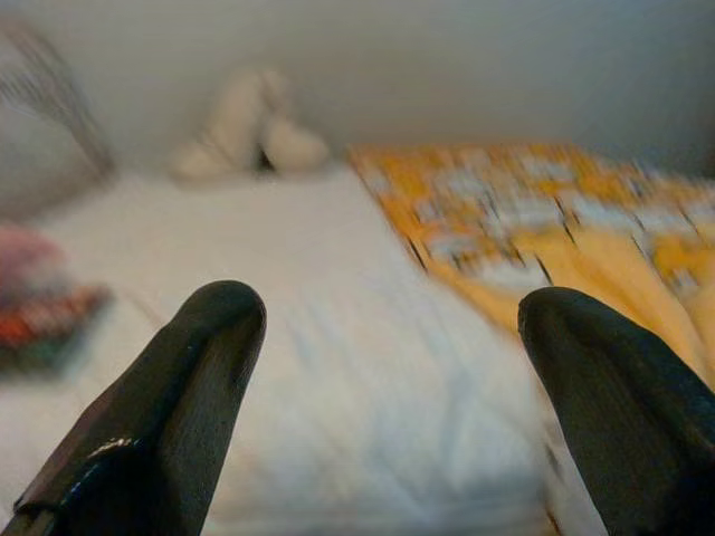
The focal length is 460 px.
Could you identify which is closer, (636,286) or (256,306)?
(256,306)

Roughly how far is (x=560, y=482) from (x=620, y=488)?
1.336 ft

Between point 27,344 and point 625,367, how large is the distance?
64.9 centimetres

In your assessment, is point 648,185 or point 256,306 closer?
point 256,306

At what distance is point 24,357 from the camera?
1.708 ft

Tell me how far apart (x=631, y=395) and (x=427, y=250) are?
0.696 m

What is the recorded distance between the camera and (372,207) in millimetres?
1021

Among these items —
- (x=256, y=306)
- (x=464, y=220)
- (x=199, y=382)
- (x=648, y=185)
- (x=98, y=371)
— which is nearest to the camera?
(x=199, y=382)

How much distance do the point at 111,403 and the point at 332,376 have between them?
1.447ft

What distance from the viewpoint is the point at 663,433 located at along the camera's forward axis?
0.202ft

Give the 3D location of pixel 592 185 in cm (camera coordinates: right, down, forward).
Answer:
(53.8, -19.7, 106.3)

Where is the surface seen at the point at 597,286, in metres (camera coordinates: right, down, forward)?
(0.302, 0.021, 0.586)

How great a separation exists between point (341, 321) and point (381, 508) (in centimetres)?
23.8

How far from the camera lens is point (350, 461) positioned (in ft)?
1.378

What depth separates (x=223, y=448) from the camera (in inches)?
3.36

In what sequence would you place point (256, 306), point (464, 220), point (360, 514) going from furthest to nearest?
point (464, 220), point (360, 514), point (256, 306)

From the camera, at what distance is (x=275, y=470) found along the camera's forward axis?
41.2 cm

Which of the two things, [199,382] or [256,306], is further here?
[256,306]

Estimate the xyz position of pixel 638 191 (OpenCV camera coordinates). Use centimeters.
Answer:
(60.3, -17.2, 99.2)

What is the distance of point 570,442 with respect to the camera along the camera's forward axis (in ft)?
0.282

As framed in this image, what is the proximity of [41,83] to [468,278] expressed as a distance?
1.239 metres

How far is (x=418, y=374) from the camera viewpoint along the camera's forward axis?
1.609ft

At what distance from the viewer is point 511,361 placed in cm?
49.9
